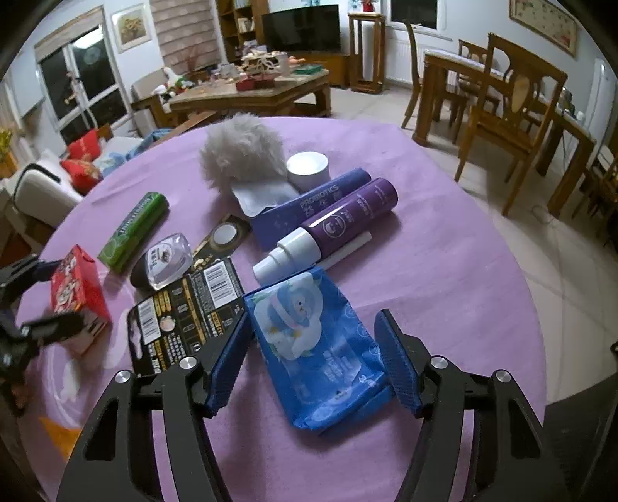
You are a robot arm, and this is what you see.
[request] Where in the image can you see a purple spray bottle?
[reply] (336, 228)
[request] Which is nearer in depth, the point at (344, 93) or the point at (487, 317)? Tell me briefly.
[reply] the point at (487, 317)
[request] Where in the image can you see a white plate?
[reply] There isn't a white plate in this view.
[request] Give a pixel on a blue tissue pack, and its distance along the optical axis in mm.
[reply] (321, 348), 97 millimeters
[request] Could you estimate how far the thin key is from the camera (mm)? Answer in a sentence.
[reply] I don't see a thin key.
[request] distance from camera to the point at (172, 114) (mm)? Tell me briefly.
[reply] Somewhere near 1916 millimeters.
